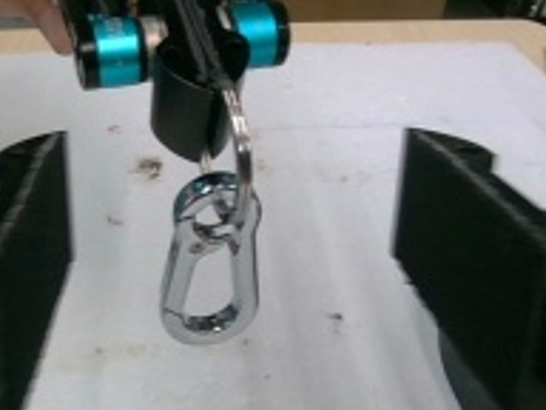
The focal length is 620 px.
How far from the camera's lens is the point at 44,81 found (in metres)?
0.474

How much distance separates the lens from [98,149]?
41.2cm

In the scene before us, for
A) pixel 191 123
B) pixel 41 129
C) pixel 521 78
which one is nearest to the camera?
pixel 191 123

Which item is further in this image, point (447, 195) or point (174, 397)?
point (174, 397)

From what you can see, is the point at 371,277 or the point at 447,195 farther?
the point at 371,277

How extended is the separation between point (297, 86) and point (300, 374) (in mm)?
268

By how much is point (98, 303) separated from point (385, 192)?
0.642ft

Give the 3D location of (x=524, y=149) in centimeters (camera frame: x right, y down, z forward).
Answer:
(17.3, -4.0, 46.5)

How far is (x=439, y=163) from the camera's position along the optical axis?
0.099 metres

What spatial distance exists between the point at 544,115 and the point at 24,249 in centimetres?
49.3

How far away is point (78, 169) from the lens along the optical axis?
394 millimetres

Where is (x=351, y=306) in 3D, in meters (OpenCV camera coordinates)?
(0.038, 0.051, 0.334)

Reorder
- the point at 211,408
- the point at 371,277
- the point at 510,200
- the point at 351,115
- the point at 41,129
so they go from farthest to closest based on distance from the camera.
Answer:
the point at 351,115, the point at 41,129, the point at 371,277, the point at 211,408, the point at 510,200

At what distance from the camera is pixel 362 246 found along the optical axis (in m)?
0.370

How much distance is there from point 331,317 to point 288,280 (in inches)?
1.20

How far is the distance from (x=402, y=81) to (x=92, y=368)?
1.161 ft

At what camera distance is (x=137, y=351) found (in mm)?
295

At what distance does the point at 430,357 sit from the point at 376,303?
0.037 m

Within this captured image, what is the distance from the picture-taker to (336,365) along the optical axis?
12.04 inches

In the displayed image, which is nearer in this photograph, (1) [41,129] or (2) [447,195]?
(2) [447,195]

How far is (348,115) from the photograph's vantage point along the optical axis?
0.478m

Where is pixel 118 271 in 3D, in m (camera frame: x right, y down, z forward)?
(-0.084, 0.036, 0.331)

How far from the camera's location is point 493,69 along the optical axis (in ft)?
1.827
